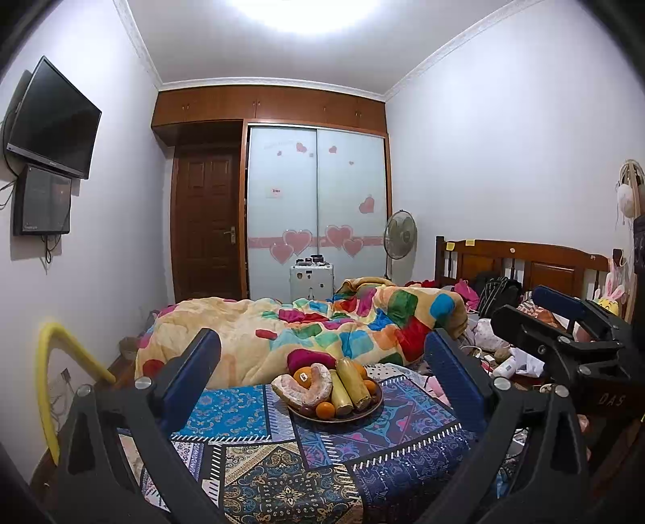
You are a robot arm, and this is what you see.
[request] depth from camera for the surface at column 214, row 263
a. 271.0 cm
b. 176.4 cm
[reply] a
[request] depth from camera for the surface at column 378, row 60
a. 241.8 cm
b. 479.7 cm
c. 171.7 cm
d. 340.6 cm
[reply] c
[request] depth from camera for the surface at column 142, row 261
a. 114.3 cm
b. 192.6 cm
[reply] b
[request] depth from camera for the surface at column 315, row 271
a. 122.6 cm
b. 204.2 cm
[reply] b
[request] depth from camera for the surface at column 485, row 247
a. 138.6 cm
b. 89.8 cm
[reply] a
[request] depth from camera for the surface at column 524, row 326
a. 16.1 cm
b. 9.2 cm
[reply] b
